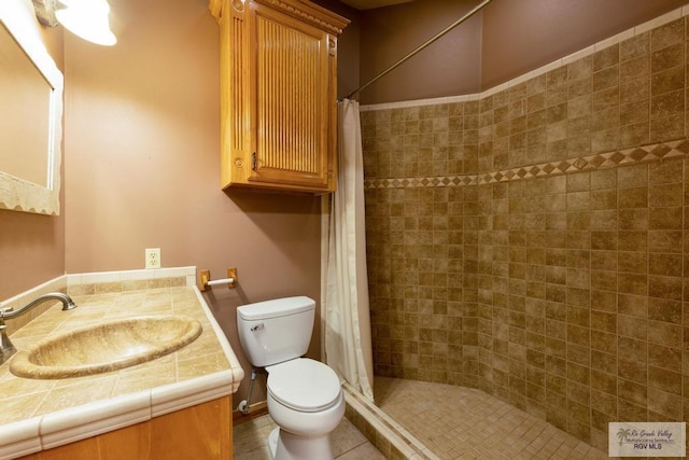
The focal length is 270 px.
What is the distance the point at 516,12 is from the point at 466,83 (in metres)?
0.47

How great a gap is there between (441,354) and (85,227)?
7.56 ft

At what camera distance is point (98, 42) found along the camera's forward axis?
1.06m

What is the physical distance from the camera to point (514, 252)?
179cm

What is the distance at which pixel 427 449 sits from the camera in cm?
135

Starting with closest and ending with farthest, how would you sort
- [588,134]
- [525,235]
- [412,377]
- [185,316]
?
[185,316]
[588,134]
[525,235]
[412,377]

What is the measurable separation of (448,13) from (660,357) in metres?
2.41

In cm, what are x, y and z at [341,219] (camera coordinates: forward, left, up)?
(184, 2, 7)

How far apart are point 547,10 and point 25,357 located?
108 inches

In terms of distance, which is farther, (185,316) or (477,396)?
(477,396)

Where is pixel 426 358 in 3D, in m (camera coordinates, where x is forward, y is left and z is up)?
(2.06, -0.62, -0.97)

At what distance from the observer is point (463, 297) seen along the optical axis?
202cm

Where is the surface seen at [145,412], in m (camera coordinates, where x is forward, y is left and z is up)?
(0.53, 0.39, -0.36)

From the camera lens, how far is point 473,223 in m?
2.01

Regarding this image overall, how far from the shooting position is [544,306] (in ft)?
5.41

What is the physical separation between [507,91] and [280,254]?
186 centimetres

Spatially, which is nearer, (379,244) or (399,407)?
(399,407)

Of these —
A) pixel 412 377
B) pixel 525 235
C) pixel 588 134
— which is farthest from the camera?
pixel 412 377

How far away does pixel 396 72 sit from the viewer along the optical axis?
83.0 inches

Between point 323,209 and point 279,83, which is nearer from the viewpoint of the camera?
point 279,83

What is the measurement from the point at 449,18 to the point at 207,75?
5.78ft

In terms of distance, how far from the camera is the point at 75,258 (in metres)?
1.28

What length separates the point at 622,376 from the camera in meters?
1.36
